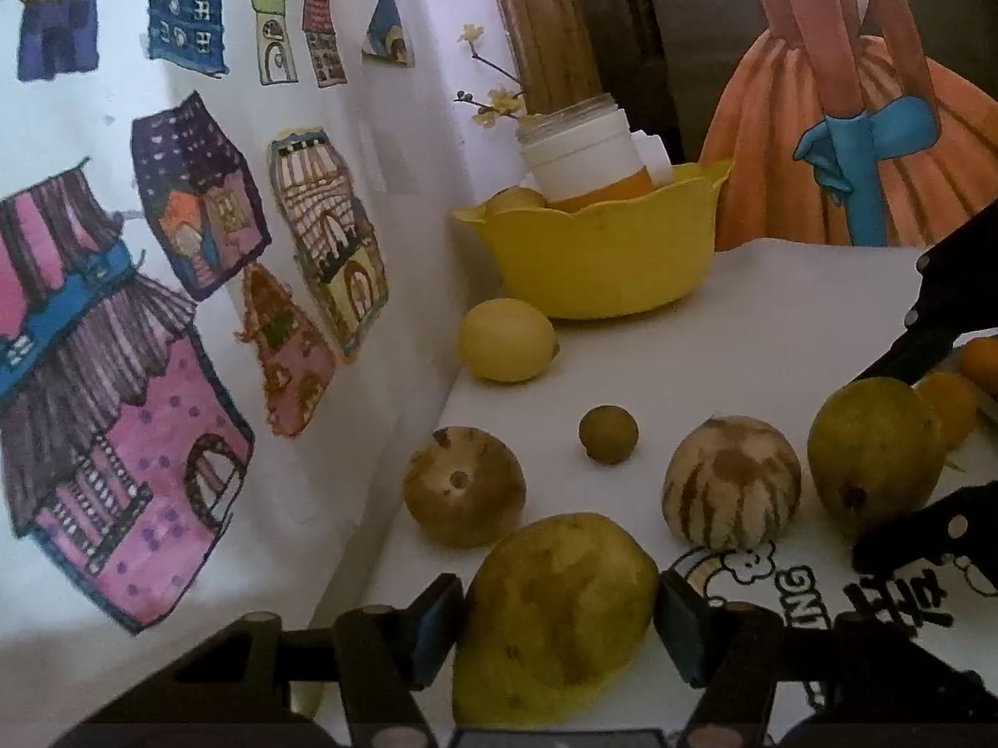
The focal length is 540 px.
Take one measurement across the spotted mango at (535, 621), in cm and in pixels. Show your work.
Real size: about 4.5 cm
Edges: (470, 607), (641, 644)
Apparent size = sqrt((641 - 470)^2 + (644 - 607)^2) = 175 px
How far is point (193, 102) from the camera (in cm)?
11.7
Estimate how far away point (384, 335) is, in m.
0.251
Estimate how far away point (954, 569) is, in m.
0.155
